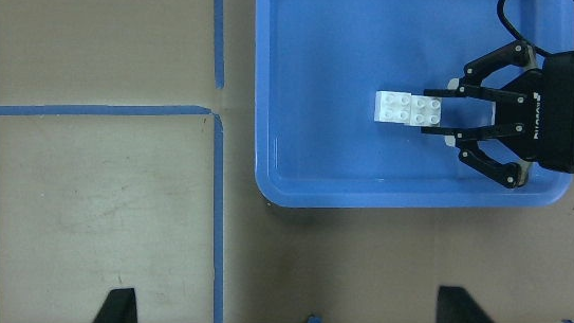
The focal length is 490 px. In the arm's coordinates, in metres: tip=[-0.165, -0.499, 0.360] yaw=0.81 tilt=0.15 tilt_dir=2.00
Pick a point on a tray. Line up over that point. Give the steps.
Tray: pixel (355, 21)
Where the gripper would land: (247, 178)
Offset right in the picture ≈ 0.121 m
Offset up in the picture ≈ 0.167 m
Picture right, in the arm's axes = (cos(yaw), sin(yaw)) = (cos(0.81), sin(0.81)) = (0.689, 0.724)
Picture up, in the arm's axes = (-sin(yaw), cos(yaw)) = (-0.724, 0.689)
Move = offset right · picture right + offset up · picture up = 0.121 · (0.689, 0.724) + 0.167 · (-0.724, 0.689) = (-0.038, 0.203) m
Target = tip + move = (-0.165, -0.499) + (-0.038, 0.203) = (-0.203, -0.296) m
Length of the move = √((-0.038)² + 0.203²) = 0.207 m
Already lined up (within 0.02 m)? 0.207 ≥ 0.02, so no
